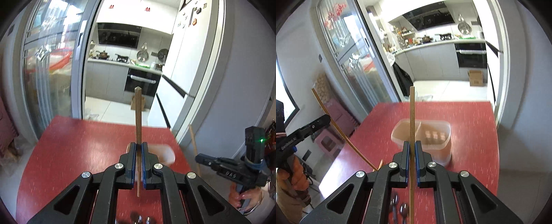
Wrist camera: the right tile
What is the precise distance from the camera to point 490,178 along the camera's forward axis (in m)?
0.20

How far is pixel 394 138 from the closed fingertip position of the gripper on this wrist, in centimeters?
15.6

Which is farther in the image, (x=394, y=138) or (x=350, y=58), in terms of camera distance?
(x=350, y=58)

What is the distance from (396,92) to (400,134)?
18.12 inches

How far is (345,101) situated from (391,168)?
1531mm

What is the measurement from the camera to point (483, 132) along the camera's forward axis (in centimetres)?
32.9

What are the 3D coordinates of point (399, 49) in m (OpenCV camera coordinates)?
(-0.245, -1.469, 1.948)

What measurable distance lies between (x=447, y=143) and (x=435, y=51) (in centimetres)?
186.7

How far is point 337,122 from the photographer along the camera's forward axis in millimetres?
1281

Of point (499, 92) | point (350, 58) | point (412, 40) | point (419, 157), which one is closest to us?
point (419, 157)

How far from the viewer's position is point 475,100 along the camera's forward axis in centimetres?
125.7

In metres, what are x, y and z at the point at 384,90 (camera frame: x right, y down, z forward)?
(-0.238, -0.244, 0.906)

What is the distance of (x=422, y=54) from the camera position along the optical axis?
68.71 inches

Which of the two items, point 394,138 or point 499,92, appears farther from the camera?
point 499,92

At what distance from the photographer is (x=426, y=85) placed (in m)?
2.03

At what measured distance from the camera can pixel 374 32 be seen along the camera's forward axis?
455 millimetres

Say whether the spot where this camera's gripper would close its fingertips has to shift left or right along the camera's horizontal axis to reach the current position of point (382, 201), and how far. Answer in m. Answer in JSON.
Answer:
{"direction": "left", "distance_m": 0.017}

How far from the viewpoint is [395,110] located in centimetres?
63.4

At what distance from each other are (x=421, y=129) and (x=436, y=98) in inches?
54.51

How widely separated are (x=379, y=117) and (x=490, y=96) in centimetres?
93.6

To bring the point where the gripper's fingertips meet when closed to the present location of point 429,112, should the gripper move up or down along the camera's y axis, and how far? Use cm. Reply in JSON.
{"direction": "up", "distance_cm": 6.1}

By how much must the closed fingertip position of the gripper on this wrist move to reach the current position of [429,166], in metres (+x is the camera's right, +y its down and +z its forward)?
(0.013, 0.002, -0.053)

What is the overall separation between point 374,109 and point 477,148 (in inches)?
26.83

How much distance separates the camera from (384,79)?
25.44 inches

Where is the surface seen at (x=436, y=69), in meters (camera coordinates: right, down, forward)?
(0.487, -0.926, 1.839)

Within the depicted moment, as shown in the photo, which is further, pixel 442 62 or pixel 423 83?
pixel 423 83

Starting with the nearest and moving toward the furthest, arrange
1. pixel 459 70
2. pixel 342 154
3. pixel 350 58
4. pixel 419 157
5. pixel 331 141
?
pixel 419 157, pixel 342 154, pixel 350 58, pixel 331 141, pixel 459 70
